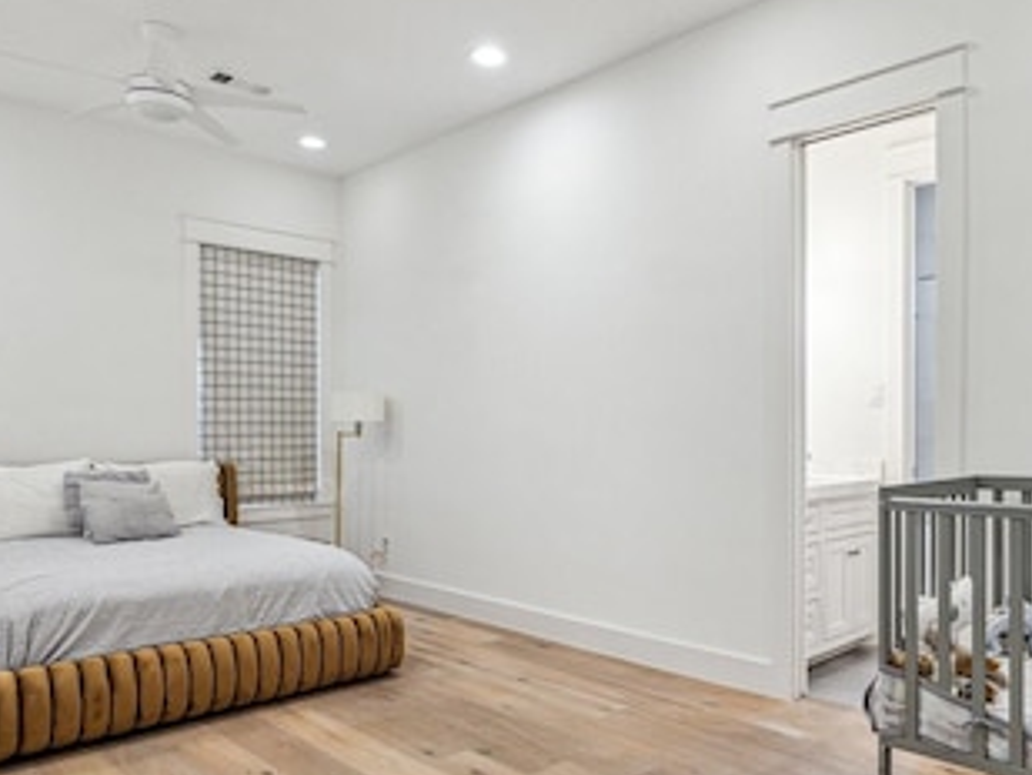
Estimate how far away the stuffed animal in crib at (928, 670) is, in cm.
240.0
